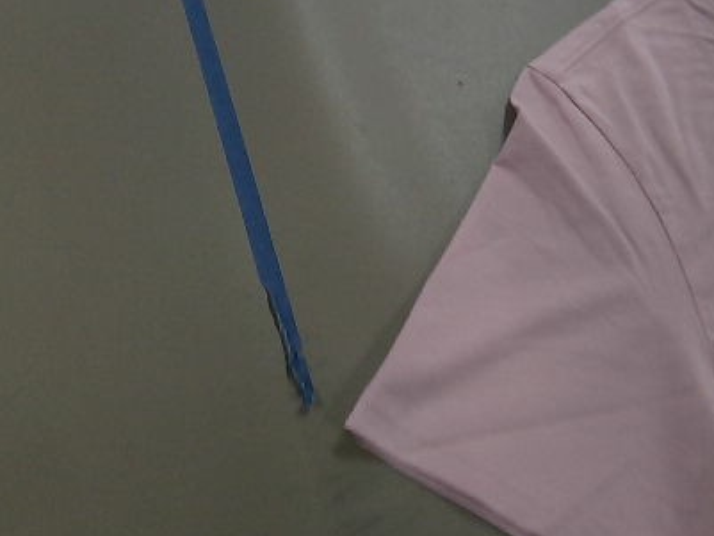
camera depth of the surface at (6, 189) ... 14.7in.
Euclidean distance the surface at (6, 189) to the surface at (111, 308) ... 2.9in.
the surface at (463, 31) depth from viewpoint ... 17.2in.
